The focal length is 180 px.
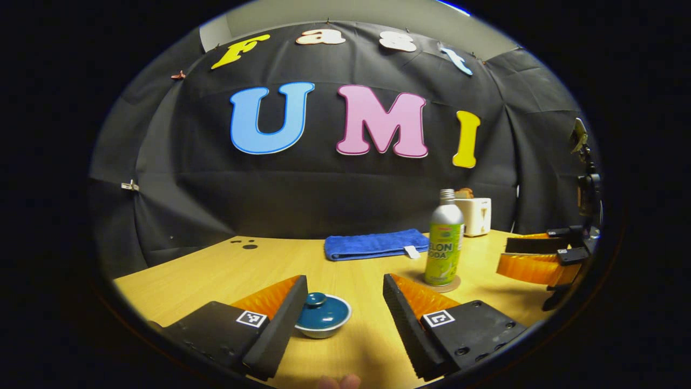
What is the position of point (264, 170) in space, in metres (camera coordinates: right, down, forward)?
(-0.311, -0.115, 0.582)

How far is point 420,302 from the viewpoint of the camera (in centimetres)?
8.8

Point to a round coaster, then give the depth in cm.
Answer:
(453, 287), 22.3 cm

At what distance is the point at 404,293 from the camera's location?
104mm

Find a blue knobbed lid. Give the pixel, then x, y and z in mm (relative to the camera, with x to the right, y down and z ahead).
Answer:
(322,316), at (-26, 131, 132)

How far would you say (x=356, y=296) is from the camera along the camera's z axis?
24.6cm

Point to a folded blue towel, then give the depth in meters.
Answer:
[375, 243], 0.504 meters

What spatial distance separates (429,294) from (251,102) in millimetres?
811

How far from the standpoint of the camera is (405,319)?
0.239 ft

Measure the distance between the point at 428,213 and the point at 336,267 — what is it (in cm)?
49.0

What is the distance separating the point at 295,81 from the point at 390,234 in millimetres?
789

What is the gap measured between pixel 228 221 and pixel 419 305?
0.759m

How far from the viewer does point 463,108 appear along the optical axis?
599mm

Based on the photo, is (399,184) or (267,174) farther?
(399,184)

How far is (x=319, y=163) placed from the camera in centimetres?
60.0

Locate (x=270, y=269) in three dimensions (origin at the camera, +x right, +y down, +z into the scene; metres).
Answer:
(-0.185, 0.190, 0.350)

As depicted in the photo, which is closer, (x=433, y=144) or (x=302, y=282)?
(x=302, y=282)

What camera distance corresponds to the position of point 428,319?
61 mm

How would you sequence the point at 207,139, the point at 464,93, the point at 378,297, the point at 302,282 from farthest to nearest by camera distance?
1. the point at 464,93
2. the point at 207,139
3. the point at 378,297
4. the point at 302,282

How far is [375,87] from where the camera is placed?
22.66 inches
